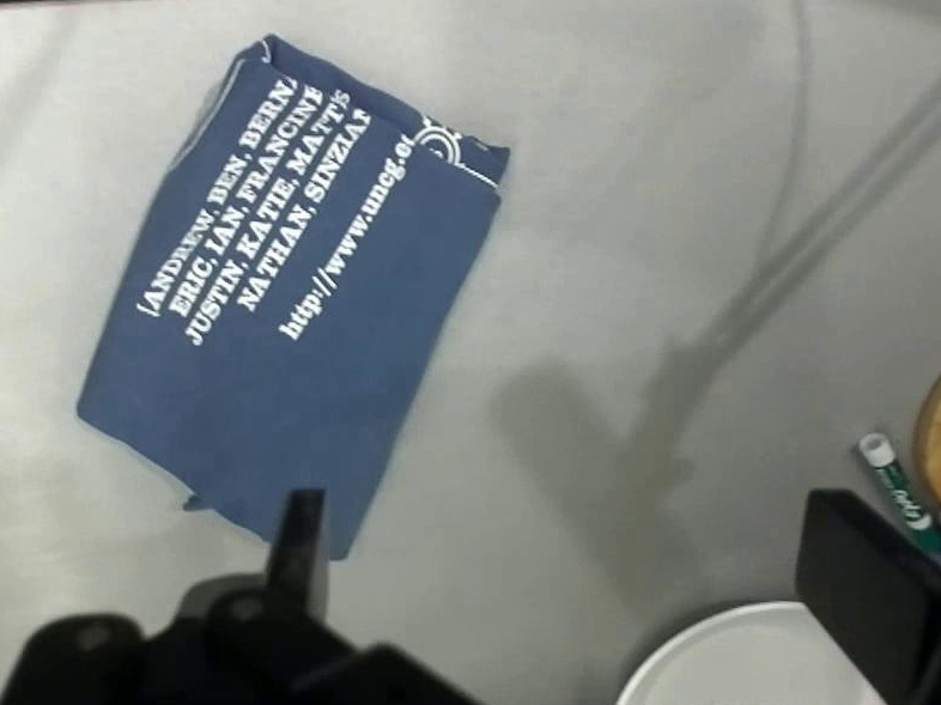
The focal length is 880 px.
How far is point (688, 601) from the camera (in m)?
0.66
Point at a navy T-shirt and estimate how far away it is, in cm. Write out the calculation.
Location: (320, 216)
Edge pixels: (196, 503), (374, 89)
Size in pixels = √((374 - 196)² + (503 - 89)²) = 451 px
True size ≈ 25.5 cm
Depth = focal length · true size / size in pixels = 880 · 25.5 / 451 = 49.8 cm
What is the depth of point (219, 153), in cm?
43.9
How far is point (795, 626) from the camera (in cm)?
66.1
